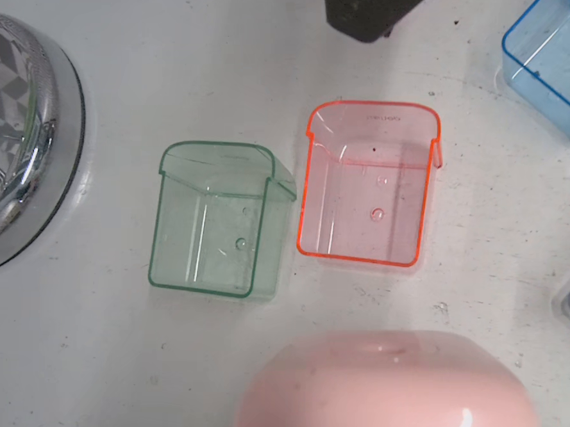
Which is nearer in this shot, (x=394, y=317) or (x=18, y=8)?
(x=394, y=317)

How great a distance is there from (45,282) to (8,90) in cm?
10.7

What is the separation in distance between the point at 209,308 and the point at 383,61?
14.3cm

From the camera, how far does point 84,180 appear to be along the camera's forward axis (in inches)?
10.56

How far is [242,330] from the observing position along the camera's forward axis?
20.7 centimetres

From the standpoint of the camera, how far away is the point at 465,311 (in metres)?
0.170

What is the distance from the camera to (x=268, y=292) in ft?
0.664

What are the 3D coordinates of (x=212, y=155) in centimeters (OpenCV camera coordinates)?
(-3.4, -2.6, 23.0)

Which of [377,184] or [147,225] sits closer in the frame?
[377,184]

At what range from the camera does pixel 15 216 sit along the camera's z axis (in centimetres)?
27.4

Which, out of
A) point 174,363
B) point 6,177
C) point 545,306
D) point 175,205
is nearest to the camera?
point 545,306

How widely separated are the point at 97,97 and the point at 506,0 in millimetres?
228

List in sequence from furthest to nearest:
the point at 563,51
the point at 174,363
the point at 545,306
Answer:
the point at 174,363 > the point at 563,51 > the point at 545,306

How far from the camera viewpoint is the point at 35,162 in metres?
0.269

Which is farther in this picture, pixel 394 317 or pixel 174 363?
pixel 174 363

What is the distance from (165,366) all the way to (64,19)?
217mm

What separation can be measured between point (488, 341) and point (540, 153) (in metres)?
0.080

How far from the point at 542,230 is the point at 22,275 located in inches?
10.83

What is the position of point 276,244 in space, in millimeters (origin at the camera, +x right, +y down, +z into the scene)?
(-2, 15, 210)

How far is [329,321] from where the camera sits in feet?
0.629

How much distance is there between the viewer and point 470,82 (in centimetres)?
19.6

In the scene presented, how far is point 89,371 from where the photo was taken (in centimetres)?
23.4

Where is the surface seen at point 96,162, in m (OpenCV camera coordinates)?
(-0.103, -0.025, 0.268)
